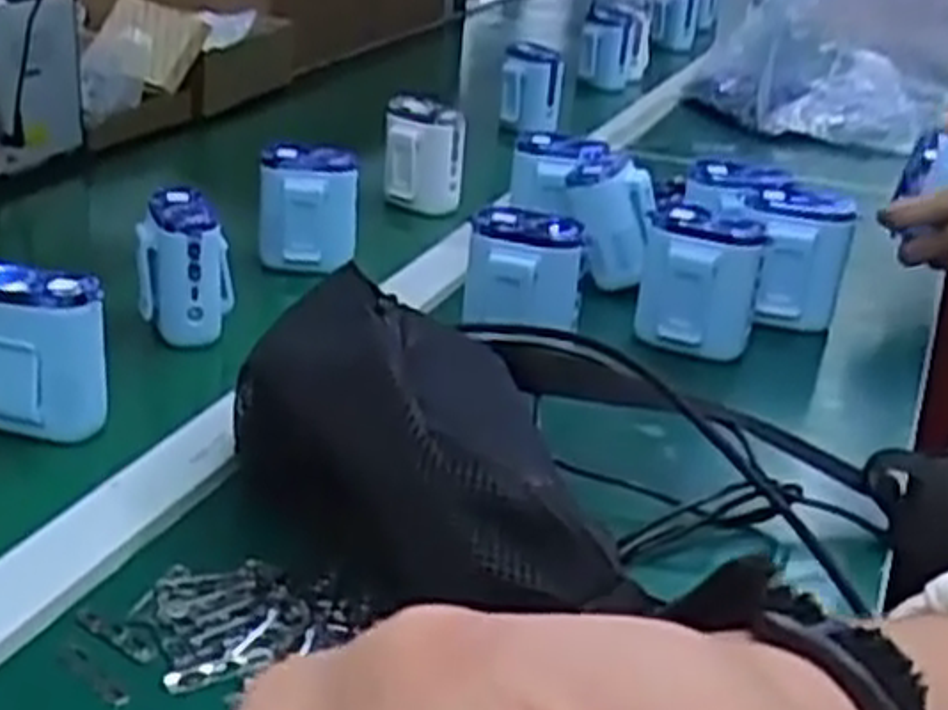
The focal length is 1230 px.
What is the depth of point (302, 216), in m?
0.854
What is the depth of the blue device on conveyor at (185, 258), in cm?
76.1
